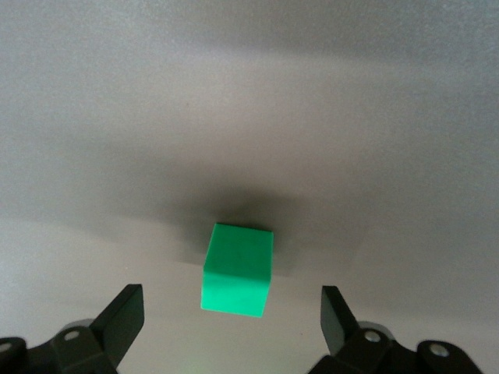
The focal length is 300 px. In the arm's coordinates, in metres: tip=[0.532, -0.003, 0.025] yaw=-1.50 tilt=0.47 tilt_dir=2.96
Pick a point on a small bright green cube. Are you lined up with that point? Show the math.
Small bright green cube: at (238, 269)
Going straight down, the gripper lands at: (232, 304)
Gap right in the picture ≈ 0.004 m
Gap up in the picture ≈ 0.025 m
Picture right, in the arm's axes = (cos(yaw), sin(yaw)) = (cos(-1.50), sin(-1.50)) = (0.071, -0.997)
Picture up, in the arm's axes = (-sin(yaw), cos(yaw)) = (0.997, 0.071)
Move = gap right · picture right + gap up · picture up = 0.004 · (0.071, -0.997) + 0.025 · (0.997, 0.071) = (0.025, -0.002) m
Target = tip + move = (0.532, -0.003) + (0.025, -0.002) = (0.557, -0.005) m
Length of the move = √(0.025² + (-0.002)²) = 0.025 m
Lined up (within 0.02 m)? 0.025 ≥ 0.02, so no
